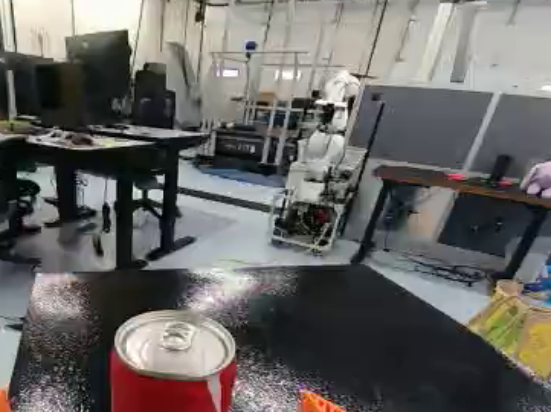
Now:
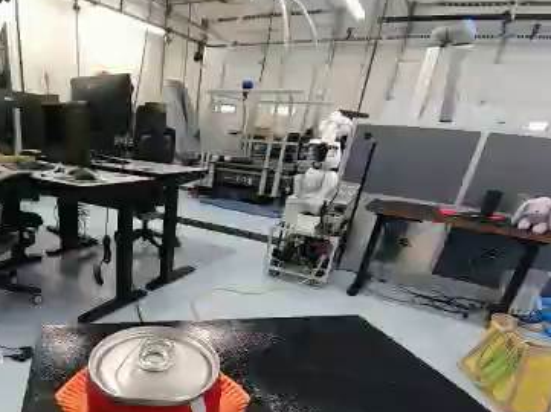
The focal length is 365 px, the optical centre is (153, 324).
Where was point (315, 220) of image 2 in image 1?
[319, 187]
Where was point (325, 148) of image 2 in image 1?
[332, 109]
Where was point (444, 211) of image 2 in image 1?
[452, 176]
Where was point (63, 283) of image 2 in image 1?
[62, 254]
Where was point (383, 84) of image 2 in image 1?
[393, 45]
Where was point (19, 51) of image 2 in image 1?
[10, 10]
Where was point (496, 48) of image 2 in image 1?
[510, 7]
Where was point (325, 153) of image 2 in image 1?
[332, 114]
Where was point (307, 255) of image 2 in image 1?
[310, 224]
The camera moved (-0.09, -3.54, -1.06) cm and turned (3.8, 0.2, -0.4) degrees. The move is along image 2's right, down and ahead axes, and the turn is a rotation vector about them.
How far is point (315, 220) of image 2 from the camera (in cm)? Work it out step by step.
In image 1: (319, 187)
Lens distortion: small
Without the rotation = (319, 187) rotated by (-3.8, -0.2, 0.4) degrees = (315, 215)
Disparity in y = 215 - 220 = -5 px, too small to triangulate
Estimated depth ≈ 272.2 cm
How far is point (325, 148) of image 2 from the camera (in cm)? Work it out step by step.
In image 1: (332, 109)
Lens distortion: small
Without the rotation = (332, 109) rotated by (-3.8, -0.2, 0.4) degrees = (325, 142)
Disparity in y = 142 - 148 = -6 px, too small to triangulate
Estimated depth ≈ 226.6 cm
